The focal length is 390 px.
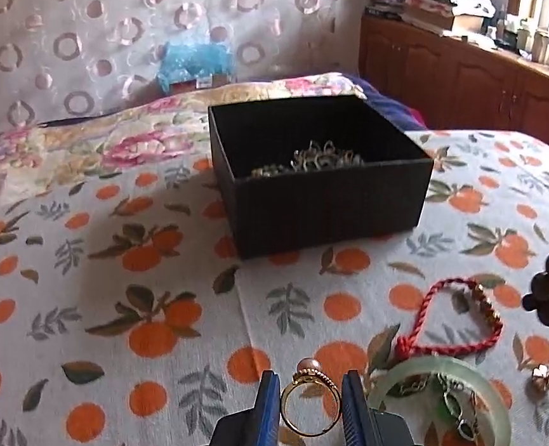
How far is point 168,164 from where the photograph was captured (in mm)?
346

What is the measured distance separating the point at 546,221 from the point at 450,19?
1.621 metres

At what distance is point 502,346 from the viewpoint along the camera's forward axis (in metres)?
0.182

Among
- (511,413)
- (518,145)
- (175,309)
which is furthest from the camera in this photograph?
(518,145)

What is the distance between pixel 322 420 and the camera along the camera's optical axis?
156mm

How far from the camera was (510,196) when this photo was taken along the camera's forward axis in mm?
308

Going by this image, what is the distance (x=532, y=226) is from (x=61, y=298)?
0.355 metres

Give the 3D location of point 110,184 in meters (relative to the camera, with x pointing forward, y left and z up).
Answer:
(0.323, 0.144, 0.037)

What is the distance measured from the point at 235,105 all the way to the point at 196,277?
0.489 feet

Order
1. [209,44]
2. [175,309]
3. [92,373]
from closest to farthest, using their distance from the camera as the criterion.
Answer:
1. [92,373]
2. [175,309]
3. [209,44]

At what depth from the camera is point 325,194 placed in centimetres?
22.6

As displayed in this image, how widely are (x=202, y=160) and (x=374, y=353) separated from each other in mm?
235

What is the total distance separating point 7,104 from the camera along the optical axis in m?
1.633

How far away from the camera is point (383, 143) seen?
288mm

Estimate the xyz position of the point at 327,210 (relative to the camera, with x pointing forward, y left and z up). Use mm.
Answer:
(234, -32, 8)

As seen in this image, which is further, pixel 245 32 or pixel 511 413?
pixel 245 32

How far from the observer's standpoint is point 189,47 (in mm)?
1892

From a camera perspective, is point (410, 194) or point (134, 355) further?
point (410, 194)

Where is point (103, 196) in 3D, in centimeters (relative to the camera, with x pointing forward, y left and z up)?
(31.1, 14.6, 2.7)

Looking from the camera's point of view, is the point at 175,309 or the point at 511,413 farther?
the point at 175,309

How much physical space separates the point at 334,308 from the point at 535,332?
0.125m

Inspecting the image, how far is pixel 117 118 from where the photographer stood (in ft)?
4.133

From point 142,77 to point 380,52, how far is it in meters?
1.293
